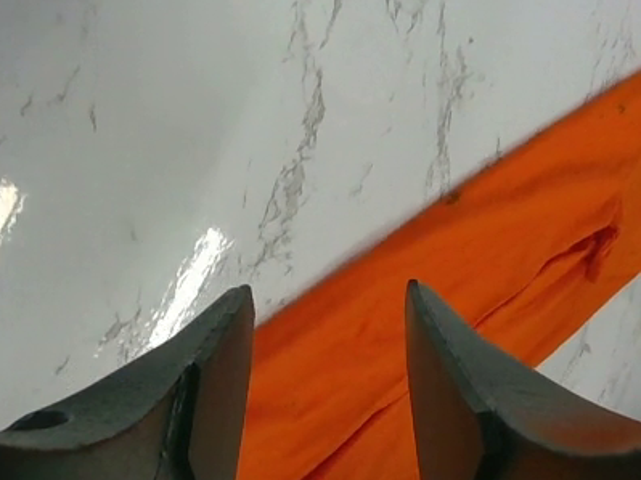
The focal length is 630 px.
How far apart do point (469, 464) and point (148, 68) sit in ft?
0.59

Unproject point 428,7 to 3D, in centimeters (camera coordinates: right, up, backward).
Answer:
(5.1, 11.1, -29.5)

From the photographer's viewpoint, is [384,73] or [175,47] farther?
[384,73]

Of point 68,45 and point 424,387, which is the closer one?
point 424,387

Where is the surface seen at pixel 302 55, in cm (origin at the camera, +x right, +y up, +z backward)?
(-0.7, 7.6, -25.7)

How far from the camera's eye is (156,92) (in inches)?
8.66

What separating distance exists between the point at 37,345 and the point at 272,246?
10.4cm

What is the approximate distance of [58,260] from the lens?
21.9cm

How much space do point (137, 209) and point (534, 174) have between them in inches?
10.41

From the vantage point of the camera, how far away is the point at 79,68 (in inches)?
7.87

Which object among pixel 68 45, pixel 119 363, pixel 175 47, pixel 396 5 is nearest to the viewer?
pixel 68 45

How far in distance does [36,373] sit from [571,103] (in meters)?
0.36

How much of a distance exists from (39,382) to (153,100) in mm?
110

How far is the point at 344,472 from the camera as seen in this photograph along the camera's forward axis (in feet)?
1.22

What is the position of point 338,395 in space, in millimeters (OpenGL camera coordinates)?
(9, -81, -331)

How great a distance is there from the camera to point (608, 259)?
1.684 ft

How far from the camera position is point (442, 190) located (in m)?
0.35

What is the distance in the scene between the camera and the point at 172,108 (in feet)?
0.74

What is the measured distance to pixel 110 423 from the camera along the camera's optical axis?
71mm

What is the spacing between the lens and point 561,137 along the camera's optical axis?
0.41 meters

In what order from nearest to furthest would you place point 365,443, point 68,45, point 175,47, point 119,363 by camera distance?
point 68,45 < point 175,47 < point 119,363 < point 365,443

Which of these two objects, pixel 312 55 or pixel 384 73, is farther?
pixel 384 73

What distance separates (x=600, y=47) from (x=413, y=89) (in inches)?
7.55
